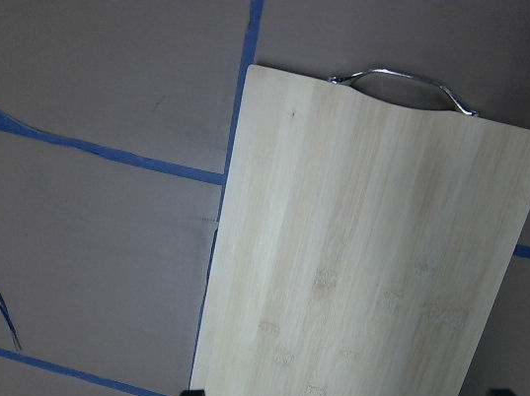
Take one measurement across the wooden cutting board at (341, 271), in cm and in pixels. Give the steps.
Actual span ≈ 24.0 cm
Endpoints: (217, 240), (490, 308)
Apparent span = sqrt((490 - 217)^2 + (308 - 240)^2) = 281 px
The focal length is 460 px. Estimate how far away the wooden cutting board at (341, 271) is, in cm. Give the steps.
Depth = focal length * actual span / apparent span = 460 * 24.0 / 281 = 39.3 cm
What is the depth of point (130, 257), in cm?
42.8
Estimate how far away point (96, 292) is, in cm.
44.3
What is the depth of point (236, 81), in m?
0.373
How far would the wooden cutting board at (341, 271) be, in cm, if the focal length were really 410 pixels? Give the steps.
Depth = focal length * actual span / apparent span = 410 * 24.0 / 281 = 35.0 cm
